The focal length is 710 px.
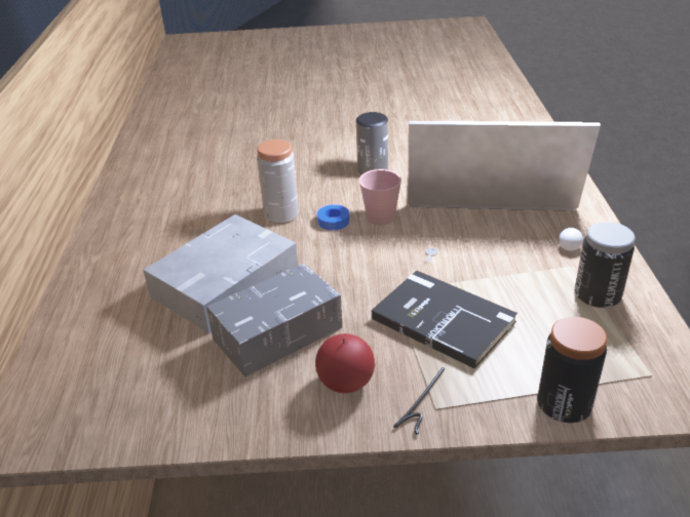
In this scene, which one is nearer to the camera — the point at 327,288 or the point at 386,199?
the point at 327,288

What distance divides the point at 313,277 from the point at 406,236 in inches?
10.52

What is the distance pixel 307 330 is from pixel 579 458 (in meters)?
1.119

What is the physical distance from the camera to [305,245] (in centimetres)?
130.4

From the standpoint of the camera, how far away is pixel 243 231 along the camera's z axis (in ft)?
4.081

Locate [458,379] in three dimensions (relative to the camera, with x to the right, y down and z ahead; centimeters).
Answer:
(16.2, 17.2, 102.0)

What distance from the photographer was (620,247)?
1.059 m

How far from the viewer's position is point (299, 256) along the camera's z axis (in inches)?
50.27

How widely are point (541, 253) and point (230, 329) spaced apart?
0.572 m

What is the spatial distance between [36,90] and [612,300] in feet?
3.380

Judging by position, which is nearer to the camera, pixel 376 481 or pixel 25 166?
pixel 25 166

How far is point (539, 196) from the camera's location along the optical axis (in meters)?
1.341

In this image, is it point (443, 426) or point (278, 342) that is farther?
point (278, 342)

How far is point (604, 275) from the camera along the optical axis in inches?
42.84

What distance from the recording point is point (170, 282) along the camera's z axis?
113.3cm

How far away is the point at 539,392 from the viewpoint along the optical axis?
958 mm

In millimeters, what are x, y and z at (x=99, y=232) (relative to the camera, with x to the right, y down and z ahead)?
(-475, -50, 1367)
